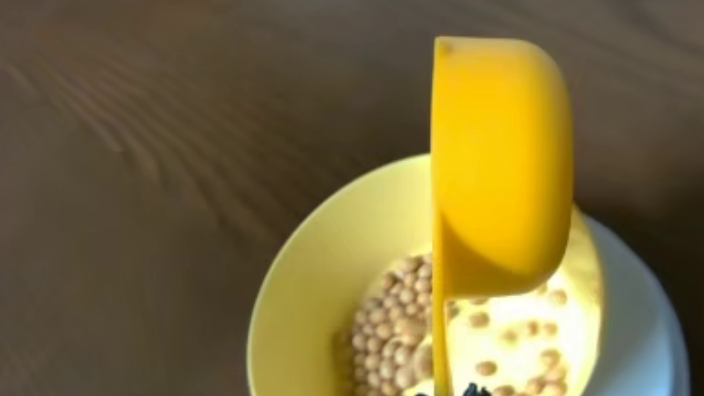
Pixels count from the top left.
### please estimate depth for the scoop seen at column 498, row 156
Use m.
Around 0.115 meters.

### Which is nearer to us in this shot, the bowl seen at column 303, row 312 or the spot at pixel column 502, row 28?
That's the bowl seen at column 303, row 312.

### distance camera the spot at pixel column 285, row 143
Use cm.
About 39.1 centimeters from the camera.

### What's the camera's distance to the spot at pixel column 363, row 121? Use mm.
I'd say 371 millimeters.

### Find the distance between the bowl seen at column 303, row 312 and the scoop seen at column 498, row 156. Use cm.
That's roughly 12.8 centimeters.

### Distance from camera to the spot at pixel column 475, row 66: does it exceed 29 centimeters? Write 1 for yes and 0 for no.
0

